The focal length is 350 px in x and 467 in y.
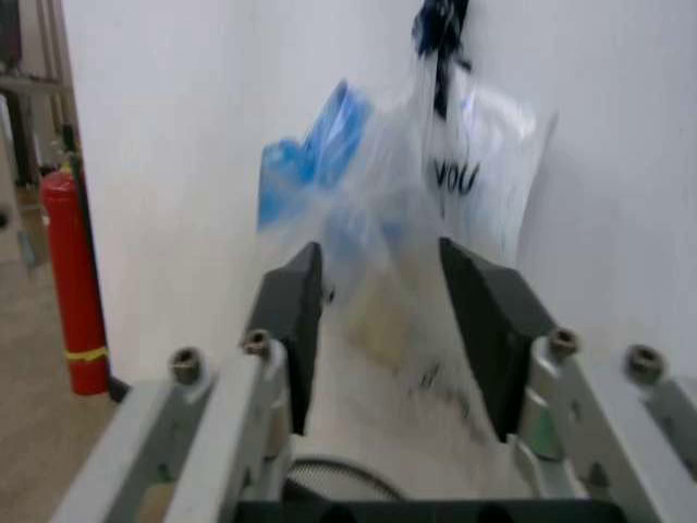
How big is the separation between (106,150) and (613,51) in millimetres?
862

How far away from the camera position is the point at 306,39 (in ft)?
1.585

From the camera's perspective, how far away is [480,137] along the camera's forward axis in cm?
34.9

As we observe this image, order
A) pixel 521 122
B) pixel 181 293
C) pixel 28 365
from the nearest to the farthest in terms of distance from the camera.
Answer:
pixel 521 122
pixel 181 293
pixel 28 365

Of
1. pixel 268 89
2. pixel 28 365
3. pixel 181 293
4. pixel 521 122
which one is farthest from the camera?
pixel 28 365

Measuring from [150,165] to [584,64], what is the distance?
0.698 meters

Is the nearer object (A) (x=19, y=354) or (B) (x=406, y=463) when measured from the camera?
(B) (x=406, y=463)

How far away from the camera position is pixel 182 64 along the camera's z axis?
0.596 meters

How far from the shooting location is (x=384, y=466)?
0.547 meters

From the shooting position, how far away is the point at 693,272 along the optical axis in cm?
33.8

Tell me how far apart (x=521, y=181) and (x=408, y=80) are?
0.592ft

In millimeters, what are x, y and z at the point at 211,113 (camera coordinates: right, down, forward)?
(-219, -189, 586)

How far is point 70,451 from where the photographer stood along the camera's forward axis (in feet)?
2.505

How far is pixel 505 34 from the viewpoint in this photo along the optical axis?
14.77 inches

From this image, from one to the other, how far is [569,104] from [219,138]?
0.496 metres

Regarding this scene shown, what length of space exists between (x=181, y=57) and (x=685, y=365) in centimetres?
74.7

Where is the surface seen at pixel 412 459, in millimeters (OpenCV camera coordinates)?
(101, 214, 519)

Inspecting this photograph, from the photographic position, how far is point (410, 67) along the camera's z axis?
426 mm

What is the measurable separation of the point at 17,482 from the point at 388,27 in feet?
3.008

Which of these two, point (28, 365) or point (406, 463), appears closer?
point (406, 463)

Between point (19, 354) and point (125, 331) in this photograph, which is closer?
point (125, 331)

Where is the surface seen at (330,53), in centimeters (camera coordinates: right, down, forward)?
(-1.8, -21.2, 47.1)

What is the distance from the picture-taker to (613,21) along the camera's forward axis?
33.3 cm
